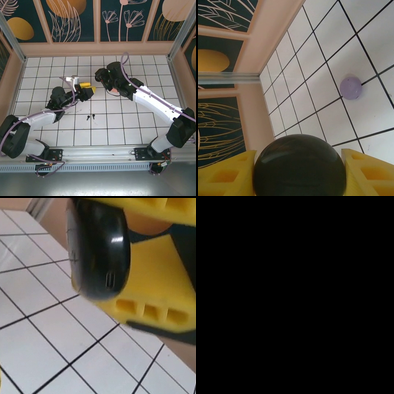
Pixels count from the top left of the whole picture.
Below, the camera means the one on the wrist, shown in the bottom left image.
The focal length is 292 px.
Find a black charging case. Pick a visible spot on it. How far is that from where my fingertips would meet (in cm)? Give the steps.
Where the fingertips would meet: pixel (99, 366), depth ~ 9.4 cm
Black charging case: pixel (98, 250), depth ~ 9.9 cm
Forward = object depth - fingertip depth = 9.9 - 9.4 = 0.5 cm
Right of the fingertips ~ 0.0 cm
Down from the fingertips ~ -3.8 cm
Total distance = sqrt(forward**2 + right**2 + down**2) = sqrt(0.5**2 + 0.0**2 + (-3.8)**2) = 3.8 cm
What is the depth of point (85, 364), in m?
0.46
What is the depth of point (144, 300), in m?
0.14
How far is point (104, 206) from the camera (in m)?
0.10
